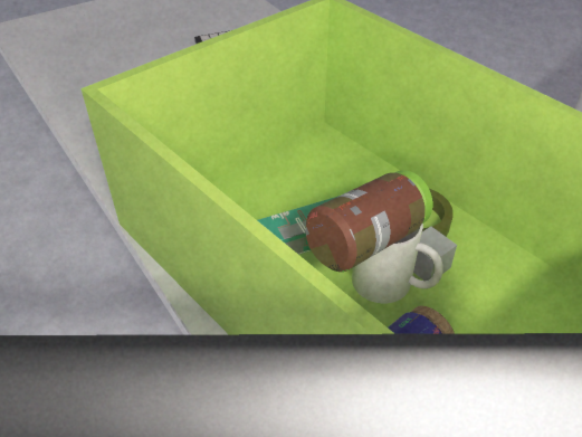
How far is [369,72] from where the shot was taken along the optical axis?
89.2 centimetres

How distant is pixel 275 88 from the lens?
0.907 m

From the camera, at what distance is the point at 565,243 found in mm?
760

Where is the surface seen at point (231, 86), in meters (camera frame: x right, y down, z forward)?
(-0.082, -0.183, 0.846)

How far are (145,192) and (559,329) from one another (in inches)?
20.56

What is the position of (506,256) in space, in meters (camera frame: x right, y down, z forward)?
(0.293, 0.052, 0.809)

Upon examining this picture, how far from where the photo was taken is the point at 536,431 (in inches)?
8.00

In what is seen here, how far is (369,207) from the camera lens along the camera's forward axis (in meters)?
0.613

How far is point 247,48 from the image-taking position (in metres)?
0.828

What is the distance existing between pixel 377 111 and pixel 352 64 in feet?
0.260

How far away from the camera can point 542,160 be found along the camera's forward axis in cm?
72.9

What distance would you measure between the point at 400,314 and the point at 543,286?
0.197m

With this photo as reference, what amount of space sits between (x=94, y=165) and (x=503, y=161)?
60.9cm

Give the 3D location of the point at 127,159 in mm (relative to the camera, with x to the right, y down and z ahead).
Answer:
(-186, -68, 699)

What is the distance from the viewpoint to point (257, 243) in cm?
53.9

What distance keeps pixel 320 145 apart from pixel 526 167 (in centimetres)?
34.7

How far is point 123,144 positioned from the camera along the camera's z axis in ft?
2.254

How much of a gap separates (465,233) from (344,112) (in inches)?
11.23
